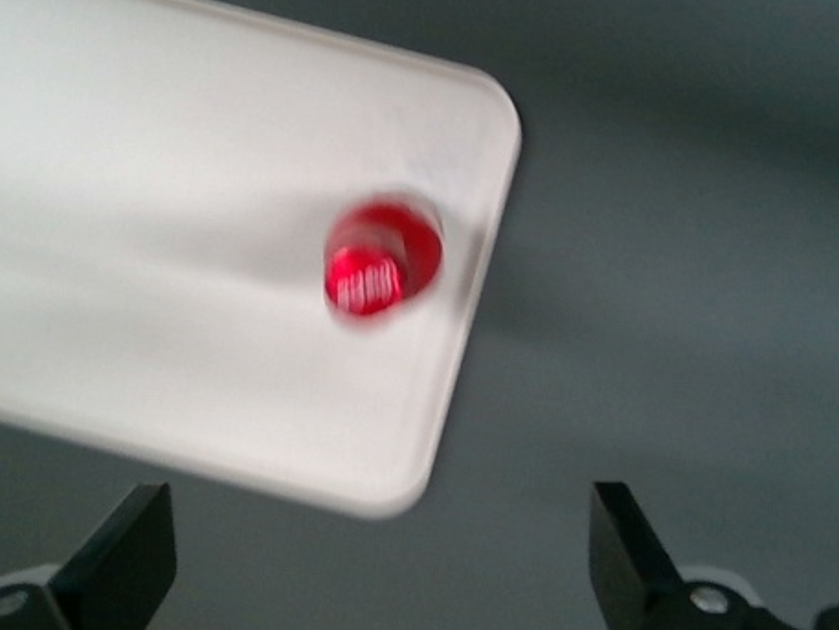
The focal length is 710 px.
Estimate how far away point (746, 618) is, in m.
0.09
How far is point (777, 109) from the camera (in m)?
0.40
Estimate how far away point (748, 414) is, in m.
0.43
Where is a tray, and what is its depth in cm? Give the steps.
Position in the image: (63, 180)
Edge pixels: (89, 445), (205, 1)
Apparent size = √((205 − 89)² + (445 − 1)²) = 459 px
Real size ≈ 27.6 cm
Distance from the camera = focal length × real size ÷ apparent size = 710 × 27.6 ÷ 459 = 42.7 cm
